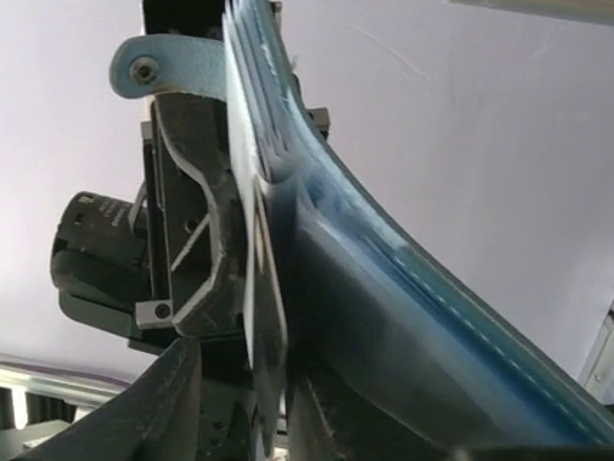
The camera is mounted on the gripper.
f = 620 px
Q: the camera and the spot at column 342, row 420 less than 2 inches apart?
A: No.
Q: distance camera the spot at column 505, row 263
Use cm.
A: 66.7 centimeters.
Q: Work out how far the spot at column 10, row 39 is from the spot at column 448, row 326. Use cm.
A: 61.0 centimeters.
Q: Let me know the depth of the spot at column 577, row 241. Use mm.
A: 651 millimeters.
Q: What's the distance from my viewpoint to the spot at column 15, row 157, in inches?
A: 25.5 inches.
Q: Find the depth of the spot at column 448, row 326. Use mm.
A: 116 millimeters.
